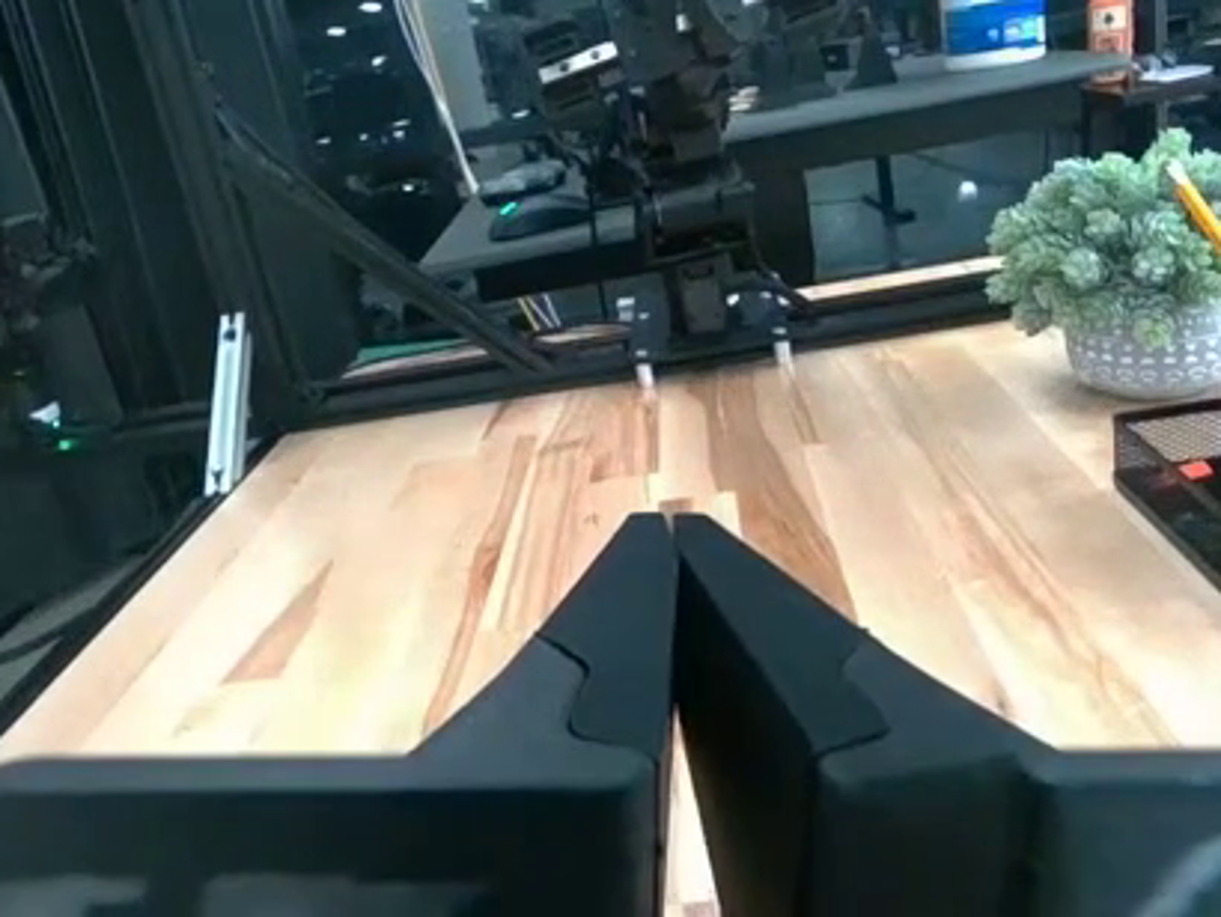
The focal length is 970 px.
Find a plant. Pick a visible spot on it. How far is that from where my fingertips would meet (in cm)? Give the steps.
Where the fingertips would meet: at (682, 550), depth ≈ 10.9 cm
Plant: at (1112, 263), depth ≈ 50.7 cm
Forward = object depth - fingertip depth = 50.7 - 10.9 = 39.8 cm
Right of the fingertips ≈ 26.5 cm
Down from the fingertips ≈ -8.3 cm
Straight-line distance = √(forward² + right² + down²) = √(39.8² + 26.5² + (-8.3)²) = 48.5 cm
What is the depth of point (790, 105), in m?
1.083
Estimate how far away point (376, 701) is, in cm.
42.1
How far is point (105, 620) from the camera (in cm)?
54.2
